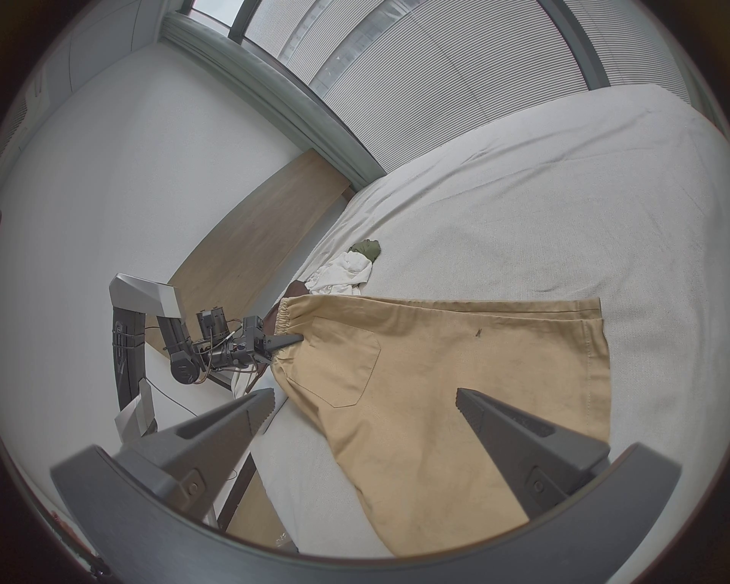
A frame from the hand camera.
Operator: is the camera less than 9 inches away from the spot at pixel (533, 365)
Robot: yep
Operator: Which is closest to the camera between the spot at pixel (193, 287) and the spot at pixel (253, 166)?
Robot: spot at pixel (193, 287)
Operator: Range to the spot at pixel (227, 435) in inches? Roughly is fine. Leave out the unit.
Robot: 2
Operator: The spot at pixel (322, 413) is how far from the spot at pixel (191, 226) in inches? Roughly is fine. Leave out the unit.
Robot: 43
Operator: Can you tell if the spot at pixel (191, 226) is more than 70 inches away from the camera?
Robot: nope
